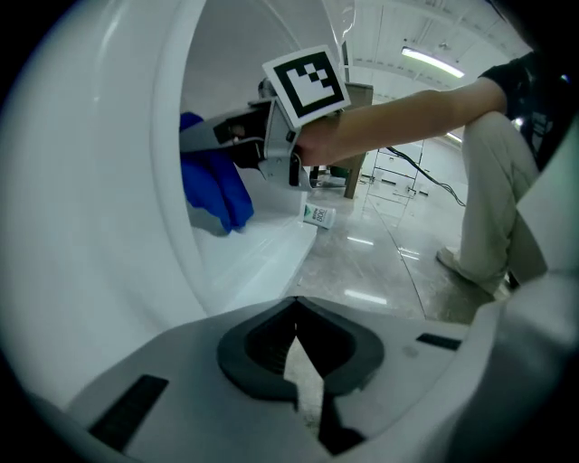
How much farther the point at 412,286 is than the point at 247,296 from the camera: 0.08m.
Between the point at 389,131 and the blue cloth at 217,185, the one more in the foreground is the point at 389,131.
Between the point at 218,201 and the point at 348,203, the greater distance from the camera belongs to the point at 348,203.
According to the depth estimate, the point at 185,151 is 0.12m from the camera.
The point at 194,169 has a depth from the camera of 0.14m.
